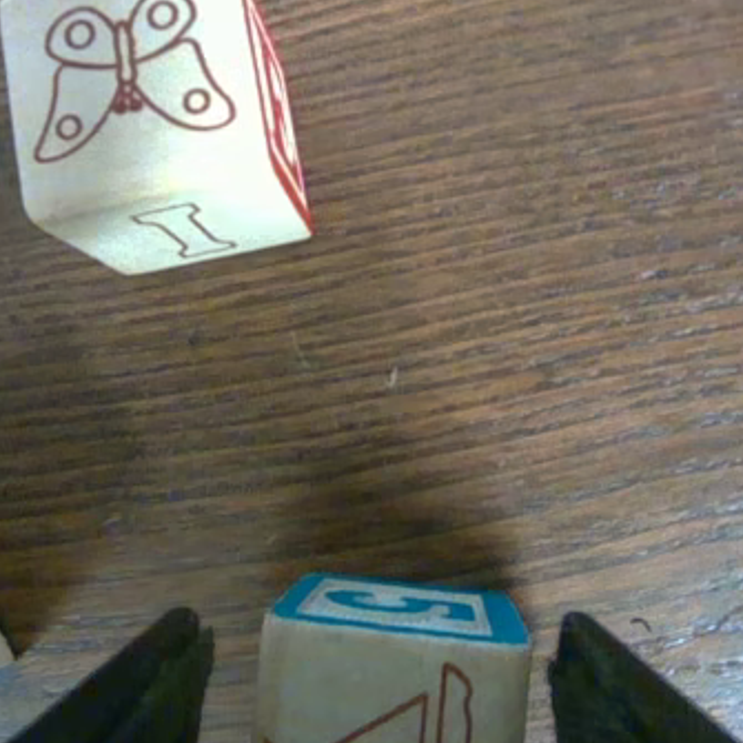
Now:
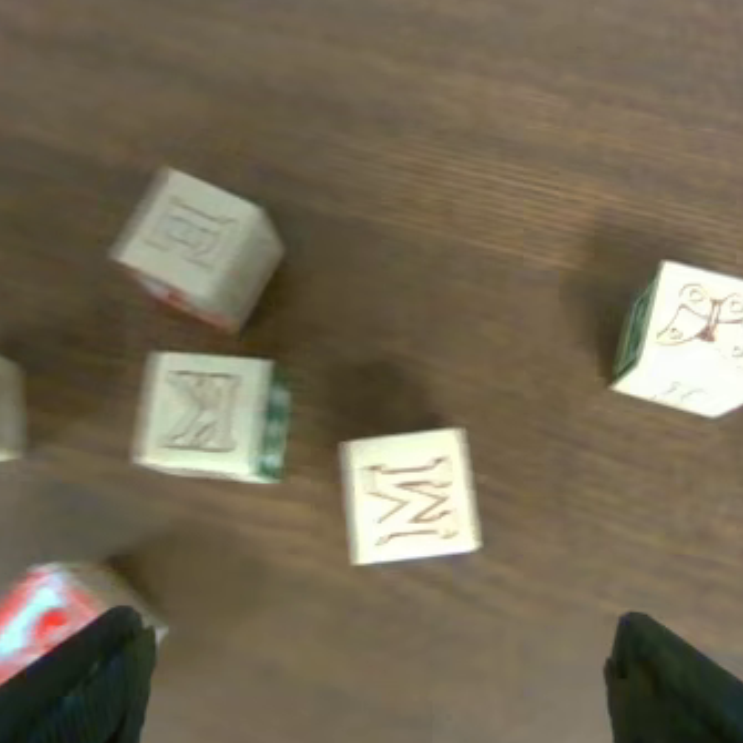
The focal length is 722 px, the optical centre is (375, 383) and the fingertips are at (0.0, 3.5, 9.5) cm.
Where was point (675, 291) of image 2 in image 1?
[37, 45]
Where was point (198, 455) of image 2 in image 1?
out of view
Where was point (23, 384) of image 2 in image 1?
out of view
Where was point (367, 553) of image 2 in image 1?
out of view
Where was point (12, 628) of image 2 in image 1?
out of view
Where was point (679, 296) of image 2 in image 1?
[48, 50]
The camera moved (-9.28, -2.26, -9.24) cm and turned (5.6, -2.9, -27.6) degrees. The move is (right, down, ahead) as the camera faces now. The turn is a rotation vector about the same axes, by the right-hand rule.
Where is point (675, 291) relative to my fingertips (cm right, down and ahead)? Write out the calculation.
Match in image 1: (37, 45)
Lens distortion: small
With the camera's turn undone = (37, 45) rotated by (-5.6, 2.9, 27.6) degrees = (259, 29)
Disparity in x = 259 - 675 = -416 px
Pixels from centre = 259 - 375 = -116 px
Depth = (focal length × move right - pixels from centre × move ahead) / disparity = (722 × (-9.28) - (-116) × (-9.24)) / (-416) = (-6700.16 - 1071.84) / (-416) = -7772 / (-416) = 18.7 cm
Right of the camera = (x - centre x) × depth / focal length = (675 - 375) × 18.7 / 722 = 7.8 cm
Down from the camera = (y - centre y) × depth / focal length = (291 - 383) × 18.7 / 722 = -2.4 cm
From the fingertips = (right, down, depth) - fingertips = (7.8, -2.4, 18.7) - (0.0, 3.5, 9.5) = (7.8, -5.9, 9.2) cm
Is that point where the fingertips would close? no
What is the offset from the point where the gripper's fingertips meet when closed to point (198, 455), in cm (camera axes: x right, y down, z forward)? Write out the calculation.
Match in image 1: out of view, so can't triangulate
Depth by eye ≈ 18.3 cm
Right of the camera = (x - centre x) × depth / focal length = (198 - 375) × 18.3 / 722 = -4.5 cm
Down from the camera = (y - centre y) × depth / focal length = (455 - 383) × 18.3 / 722 = 1.8 cm
From the fingertips = (right, down, depth) - fingertips = (-4.5, 1.8, 18.3) - (0.0, 3.5, 9.5) = (-4.5, -1.7, 8.8) cm
Is that point where the fingertips would close? no
